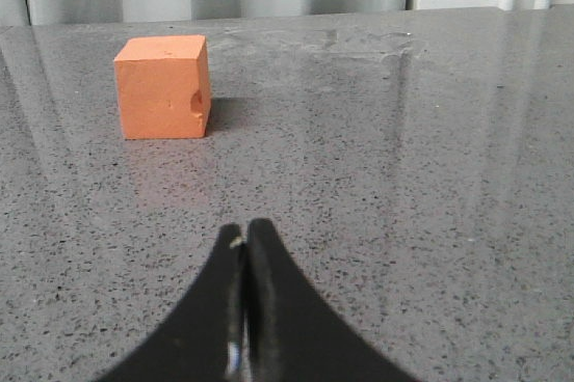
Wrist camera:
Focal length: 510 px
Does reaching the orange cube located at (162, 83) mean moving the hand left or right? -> left
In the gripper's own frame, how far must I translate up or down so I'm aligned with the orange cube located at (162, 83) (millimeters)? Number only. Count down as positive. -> 31
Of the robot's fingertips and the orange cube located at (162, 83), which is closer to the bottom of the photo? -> the robot's fingertips
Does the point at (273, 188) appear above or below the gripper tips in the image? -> above
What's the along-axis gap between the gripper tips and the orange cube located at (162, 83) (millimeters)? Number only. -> 247
